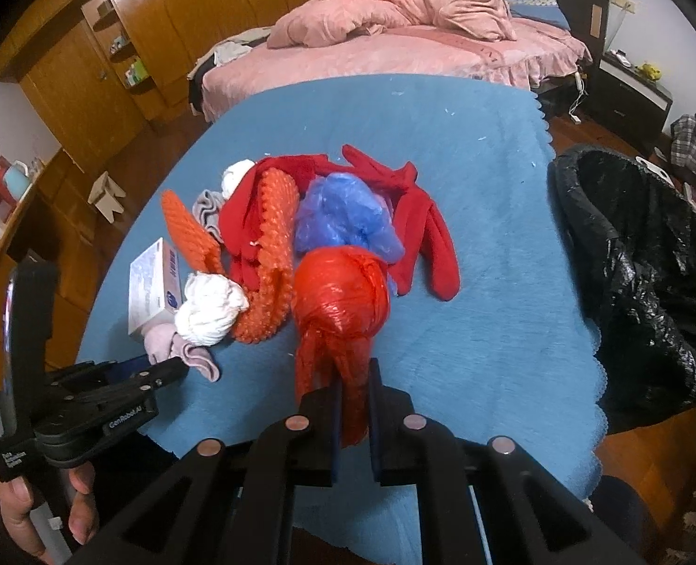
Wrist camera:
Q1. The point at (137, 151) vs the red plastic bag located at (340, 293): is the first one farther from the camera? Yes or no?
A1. Yes

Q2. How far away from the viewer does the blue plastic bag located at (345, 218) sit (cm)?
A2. From the lens, the blue plastic bag located at (345, 218) is about 18.1 centimetres away.

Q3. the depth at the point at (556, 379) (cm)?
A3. Measured from the camera, the point at (556, 379) is 15.0 centimetres away.

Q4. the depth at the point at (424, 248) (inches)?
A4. From the lens, the point at (424, 248) is about 8.1 inches away.

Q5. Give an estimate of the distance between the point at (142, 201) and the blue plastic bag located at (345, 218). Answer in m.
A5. A straight line from the point at (142, 201) to the blue plastic bag located at (345, 218) would be 1.873 metres long.

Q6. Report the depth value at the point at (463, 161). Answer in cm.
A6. From where the picture was taken, the point at (463, 161) is about 26.8 centimetres away.

